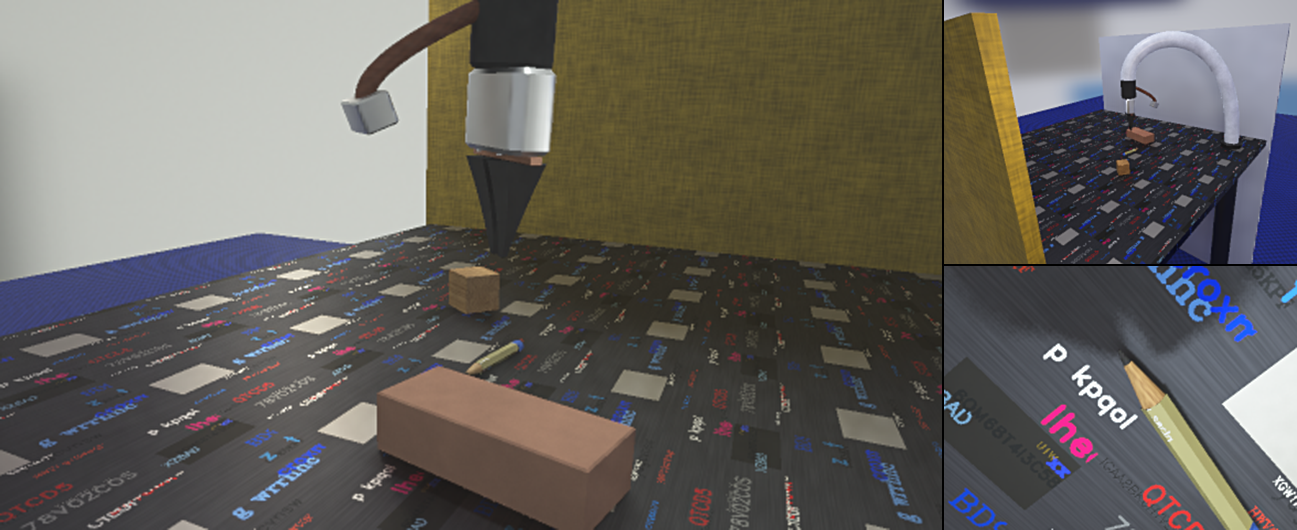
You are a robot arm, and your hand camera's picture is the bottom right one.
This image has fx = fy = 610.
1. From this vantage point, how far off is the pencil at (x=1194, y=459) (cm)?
It's 20.9 cm away.
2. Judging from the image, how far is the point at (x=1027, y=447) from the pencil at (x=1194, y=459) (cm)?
Roughly 6.0 cm in a straight line.
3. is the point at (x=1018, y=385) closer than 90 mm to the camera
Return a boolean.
False
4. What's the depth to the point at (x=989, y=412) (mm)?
218 mm.
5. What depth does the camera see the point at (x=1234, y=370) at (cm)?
Around 20.5 cm.
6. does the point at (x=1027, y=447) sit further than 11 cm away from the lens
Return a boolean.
True
